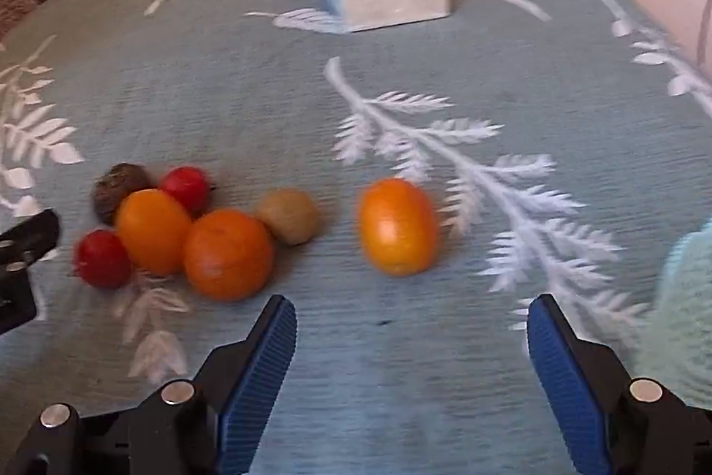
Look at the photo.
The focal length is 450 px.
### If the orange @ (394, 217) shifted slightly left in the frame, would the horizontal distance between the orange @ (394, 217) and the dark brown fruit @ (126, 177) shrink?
Yes

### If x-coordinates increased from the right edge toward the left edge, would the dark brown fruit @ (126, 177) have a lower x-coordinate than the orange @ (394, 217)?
No

